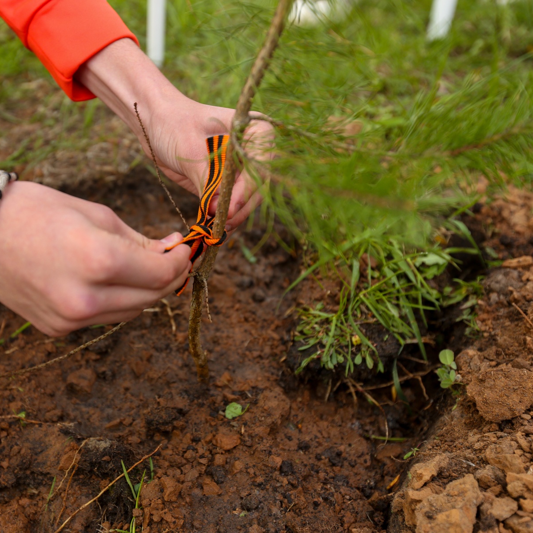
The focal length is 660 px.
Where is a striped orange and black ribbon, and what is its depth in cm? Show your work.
Location: (202, 220)
Endpoints: (182, 293), (222, 135)
Apparent span = sqrt((222 - 182)^2 + (293 - 135)^2) = 163 px
Real span: about 9.4 cm
Depth = focal length * real span / apparent span = 660 * 9.4 / 163 = 38.1 cm
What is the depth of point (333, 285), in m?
0.52
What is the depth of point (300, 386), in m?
0.50
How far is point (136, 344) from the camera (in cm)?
51.9
